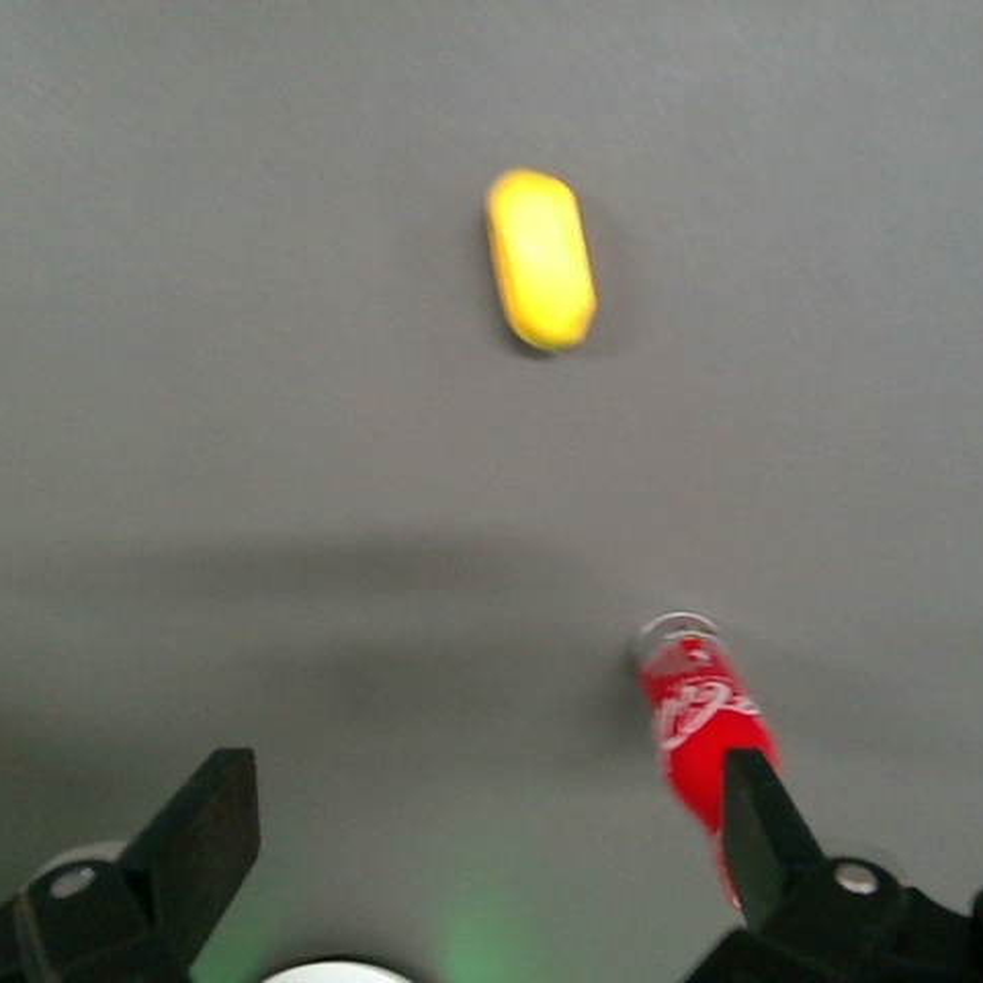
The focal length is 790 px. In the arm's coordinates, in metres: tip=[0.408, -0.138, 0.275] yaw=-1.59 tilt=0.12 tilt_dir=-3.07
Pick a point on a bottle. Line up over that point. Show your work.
Bottle: pixel (703, 740)
Spot straight below the gripper: (507, 460)
Gap right in the image ≈ 0.084 m
Gap up in the image ≈ -0.096 m
Image right, in the arm's axes = (cos(yaw), sin(yaw)) = (cos(-1.59), sin(-1.59)) = (-0.019, -1.000)
Image up, in the arm's axes = (-sin(yaw), cos(yaw)) = (1.000, -0.019)
Move = gap right × image right + gap up × image up = 0.084 × (-0.019, -1.000) + (-0.096) × (1.000, -0.019) = (-0.098, -0.082) m
Goal = tip + move = (0.408, -0.138) + (-0.098, -0.082) = (0.310, -0.220) m
Distance to move = √((-0.098)² + (-0.082)²) = 0.128 m
Lined up before moving (within 0.02 m)? 0.128 ≥ 0.02, so no
